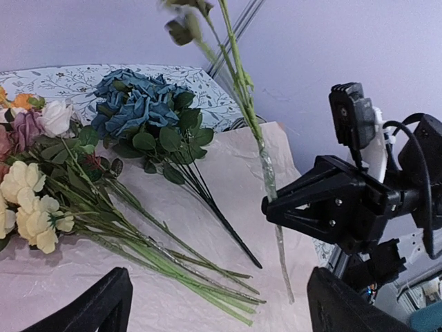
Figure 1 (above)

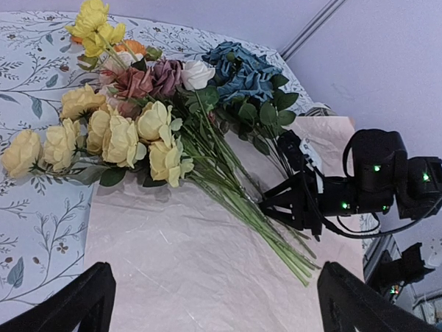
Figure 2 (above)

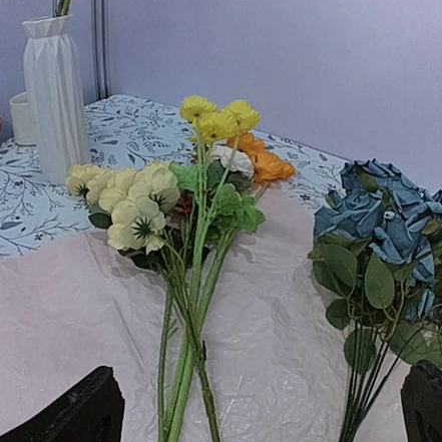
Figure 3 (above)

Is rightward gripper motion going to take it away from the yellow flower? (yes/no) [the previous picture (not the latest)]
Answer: Yes.
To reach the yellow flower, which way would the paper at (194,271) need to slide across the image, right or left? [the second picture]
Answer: Left.
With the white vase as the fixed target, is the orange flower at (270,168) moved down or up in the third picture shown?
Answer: Up.
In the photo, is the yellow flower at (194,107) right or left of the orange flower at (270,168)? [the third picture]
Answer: Left.
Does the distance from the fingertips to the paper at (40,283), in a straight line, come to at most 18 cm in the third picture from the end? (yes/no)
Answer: No.
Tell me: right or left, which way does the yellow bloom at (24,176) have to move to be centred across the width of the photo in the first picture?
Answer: Right.
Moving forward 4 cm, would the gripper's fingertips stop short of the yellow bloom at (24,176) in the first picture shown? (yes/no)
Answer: Yes.
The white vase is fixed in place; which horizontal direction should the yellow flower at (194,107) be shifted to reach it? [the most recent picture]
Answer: Left.
